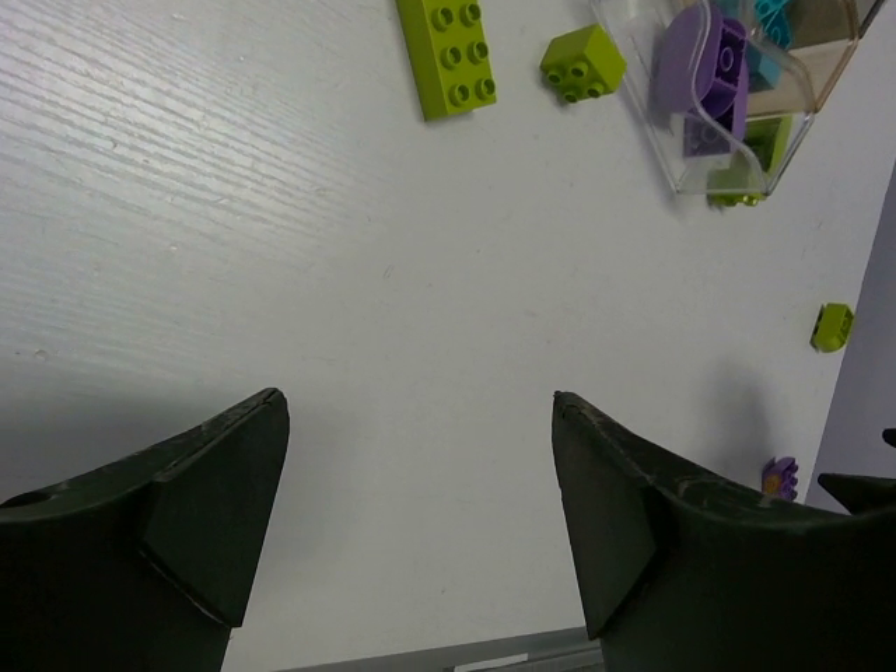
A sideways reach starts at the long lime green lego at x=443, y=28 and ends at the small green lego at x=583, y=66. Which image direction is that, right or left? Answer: Right
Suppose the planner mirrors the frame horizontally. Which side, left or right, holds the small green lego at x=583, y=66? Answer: Left
